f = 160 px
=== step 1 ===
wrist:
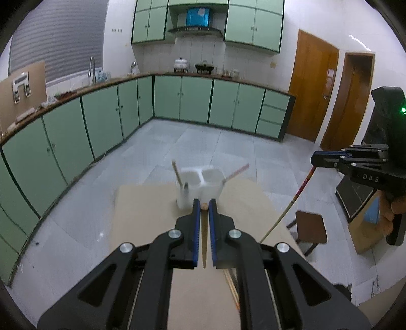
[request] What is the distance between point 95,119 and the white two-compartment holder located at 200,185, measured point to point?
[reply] They're about 1.43 m apart.
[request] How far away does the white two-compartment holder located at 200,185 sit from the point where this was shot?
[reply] Close to 0.44 m.
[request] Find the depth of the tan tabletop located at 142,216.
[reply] It's roughly 0.47 m from the lens.
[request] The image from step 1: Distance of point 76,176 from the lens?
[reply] Roughly 1.15 m.
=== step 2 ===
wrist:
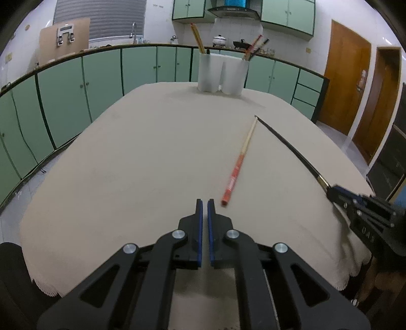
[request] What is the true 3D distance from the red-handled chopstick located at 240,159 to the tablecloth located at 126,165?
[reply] It's about 0.14 m.
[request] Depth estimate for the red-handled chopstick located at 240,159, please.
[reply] About 0.19 m.
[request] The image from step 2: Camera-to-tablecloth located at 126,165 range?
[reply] Looks like 0.17 m.
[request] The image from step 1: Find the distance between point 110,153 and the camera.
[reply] Around 1.60 m.
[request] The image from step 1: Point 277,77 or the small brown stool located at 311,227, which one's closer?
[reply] The small brown stool located at 311,227 is in front.
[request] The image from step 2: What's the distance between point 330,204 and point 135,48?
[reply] I get 1.87 m.
